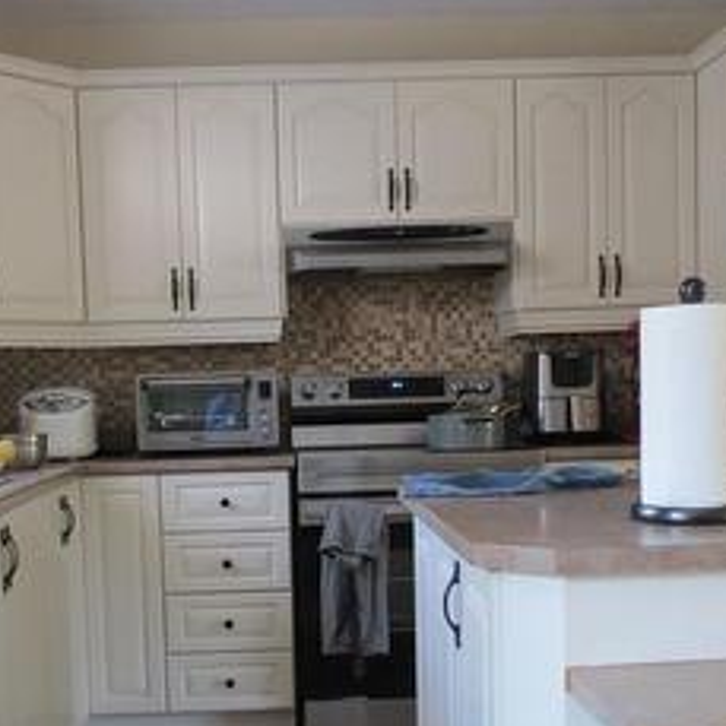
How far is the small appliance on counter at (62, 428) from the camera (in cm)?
346.9
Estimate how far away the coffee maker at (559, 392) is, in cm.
359.6
